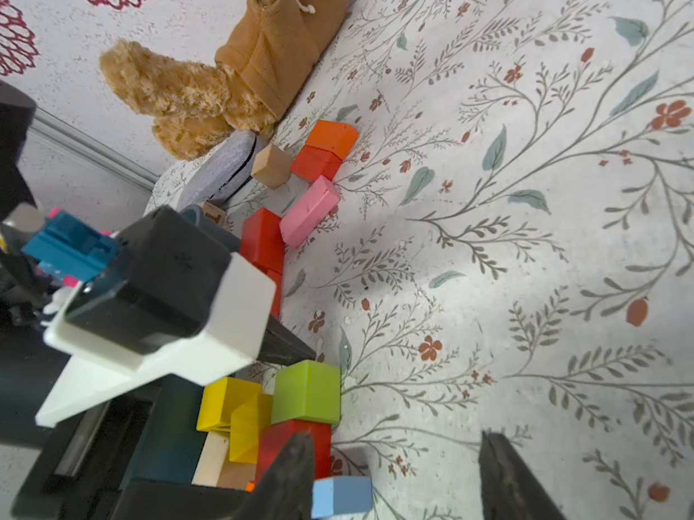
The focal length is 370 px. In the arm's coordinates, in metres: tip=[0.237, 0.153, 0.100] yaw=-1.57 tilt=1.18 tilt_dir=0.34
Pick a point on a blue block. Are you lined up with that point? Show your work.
Blue block: pixel (341, 496)
Spot straight below the gripper: (538, 478)
Offset right in the image ≈ -0.093 m
Offset up in the image ≈ -0.005 m
Image right, in the arm's axes = (cos(yaw), sin(yaw)) = (cos(-1.57), sin(-1.57)) = (0.001, -1.000)
Image up, in the arm's axes = (-sin(yaw), cos(yaw)) = (1.000, 0.001)
Move = offset right × image right + offset up × image up = -0.093 × (0.001, -1.000) + (-0.005) × (1.000, 0.001) = (-0.005, 0.093) m
Goal = tip + move = (0.237, 0.153) + (-0.005, 0.093) = (0.232, 0.246) m
Length of the move = √((-0.005)² + 0.093²) = 0.093 m
Lined up (within 0.02 m)? 0.093 ≥ 0.02, so no
